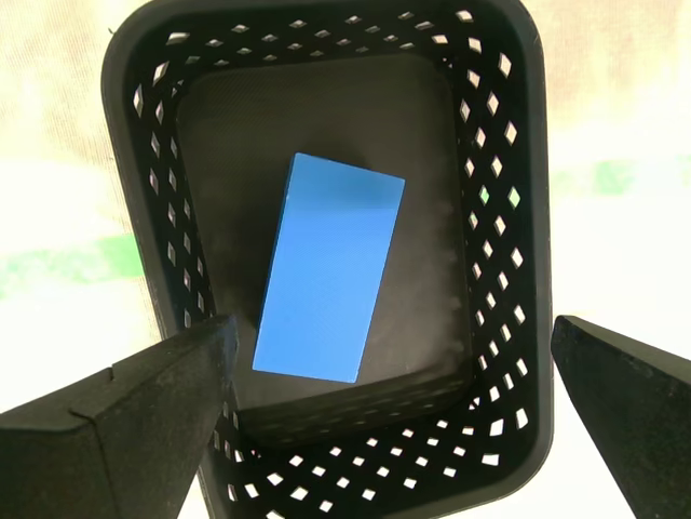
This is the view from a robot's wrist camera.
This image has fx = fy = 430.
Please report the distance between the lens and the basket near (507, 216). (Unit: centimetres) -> 16.8 cm
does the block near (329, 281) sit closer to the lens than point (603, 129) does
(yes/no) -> Yes
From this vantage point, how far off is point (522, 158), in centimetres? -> 15.3 cm
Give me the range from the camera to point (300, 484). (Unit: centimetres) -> 18.8 cm
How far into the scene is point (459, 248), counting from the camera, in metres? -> 0.208 m
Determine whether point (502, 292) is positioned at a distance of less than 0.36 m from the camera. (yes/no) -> Yes
